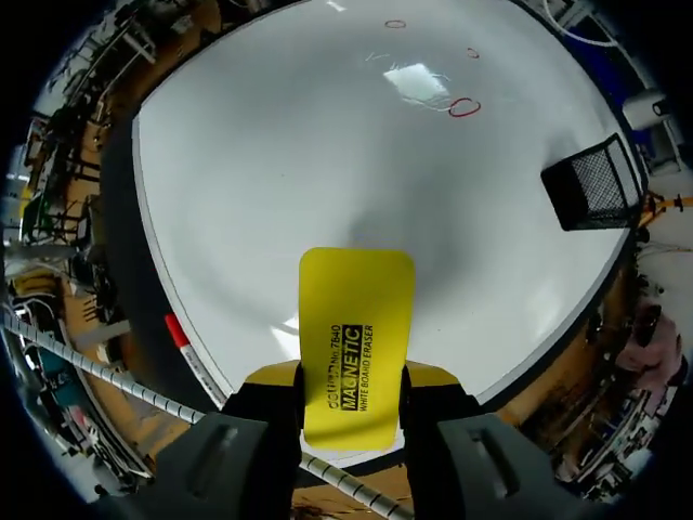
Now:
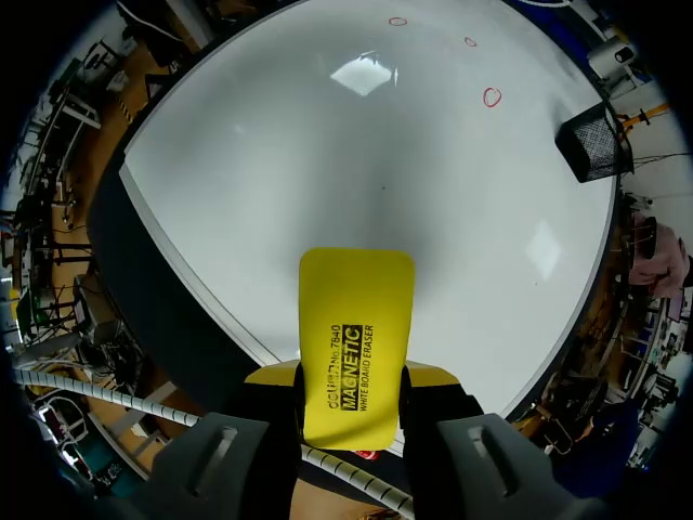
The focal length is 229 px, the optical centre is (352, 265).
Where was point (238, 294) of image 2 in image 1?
[169, 239]
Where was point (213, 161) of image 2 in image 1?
[186, 133]
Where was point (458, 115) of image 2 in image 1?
[404, 118]
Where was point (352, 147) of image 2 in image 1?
[277, 138]
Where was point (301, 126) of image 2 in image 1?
[249, 114]
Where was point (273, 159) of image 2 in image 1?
[220, 139]
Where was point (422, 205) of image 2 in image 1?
[318, 200]
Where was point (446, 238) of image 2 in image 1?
[332, 239]
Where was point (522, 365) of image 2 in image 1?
hidden
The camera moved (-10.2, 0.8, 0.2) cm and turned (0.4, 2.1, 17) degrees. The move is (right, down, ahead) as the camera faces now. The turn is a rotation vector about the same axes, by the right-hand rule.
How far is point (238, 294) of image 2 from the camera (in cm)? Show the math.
Same point in image 1: (169, 239)
Lens distortion: too large to triangulate
Depth by eye ≈ 17.0 cm
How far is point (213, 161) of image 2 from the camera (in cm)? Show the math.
Same point in image 1: (186, 133)
Lens distortion: too large to triangulate
Depth by eye ≈ 16.5 cm
